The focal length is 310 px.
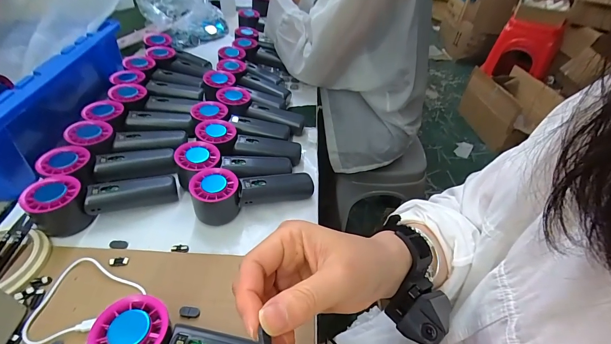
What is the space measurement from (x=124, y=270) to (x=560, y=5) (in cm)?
244.2

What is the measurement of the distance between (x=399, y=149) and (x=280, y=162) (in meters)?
0.442

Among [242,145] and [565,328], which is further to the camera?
[242,145]

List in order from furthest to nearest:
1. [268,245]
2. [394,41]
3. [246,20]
[246,20]
[394,41]
[268,245]

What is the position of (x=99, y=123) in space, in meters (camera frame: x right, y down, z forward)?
(-0.302, -0.071, 0.450)

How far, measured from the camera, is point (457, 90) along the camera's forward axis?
2139 millimetres

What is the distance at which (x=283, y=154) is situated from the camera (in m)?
0.465

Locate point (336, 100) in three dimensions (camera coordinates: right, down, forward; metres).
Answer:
(0.073, -0.164, 0.710)

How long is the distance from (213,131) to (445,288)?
0.361 metres

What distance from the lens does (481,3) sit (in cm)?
233.3

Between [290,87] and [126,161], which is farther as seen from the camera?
[290,87]

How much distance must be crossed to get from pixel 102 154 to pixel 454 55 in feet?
8.841

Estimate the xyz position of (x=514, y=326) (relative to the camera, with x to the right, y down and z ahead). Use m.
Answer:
(0.146, 0.109, 0.216)

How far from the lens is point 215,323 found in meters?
0.311

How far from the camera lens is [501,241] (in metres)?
0.266

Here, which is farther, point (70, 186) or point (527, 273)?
point (70, 186)

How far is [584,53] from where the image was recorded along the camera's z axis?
6.440ft

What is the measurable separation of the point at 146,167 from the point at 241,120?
161mm

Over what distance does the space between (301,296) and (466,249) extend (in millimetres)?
198

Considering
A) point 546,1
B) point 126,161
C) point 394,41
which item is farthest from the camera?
point 546,1

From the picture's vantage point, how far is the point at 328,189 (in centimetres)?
88.7

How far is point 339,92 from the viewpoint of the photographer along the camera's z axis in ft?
2.279

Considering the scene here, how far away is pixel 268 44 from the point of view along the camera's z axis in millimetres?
731
